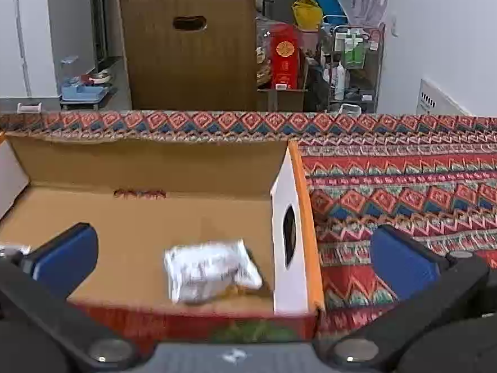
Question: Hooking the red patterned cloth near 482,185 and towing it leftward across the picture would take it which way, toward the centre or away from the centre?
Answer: Toward the centre

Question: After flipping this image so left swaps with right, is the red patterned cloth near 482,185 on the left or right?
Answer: Left

